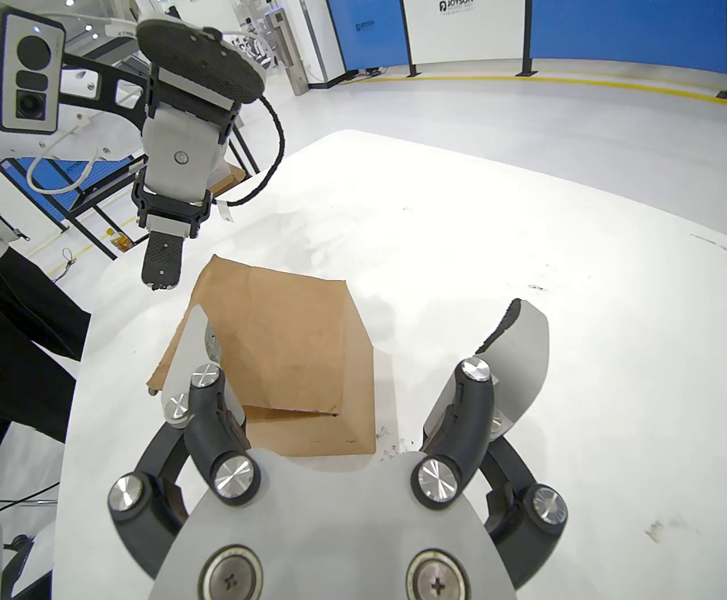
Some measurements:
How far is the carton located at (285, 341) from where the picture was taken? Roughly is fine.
approximately 14cm

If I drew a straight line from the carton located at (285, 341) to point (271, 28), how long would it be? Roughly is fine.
approximately 461cm

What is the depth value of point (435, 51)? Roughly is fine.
approximately 245cm

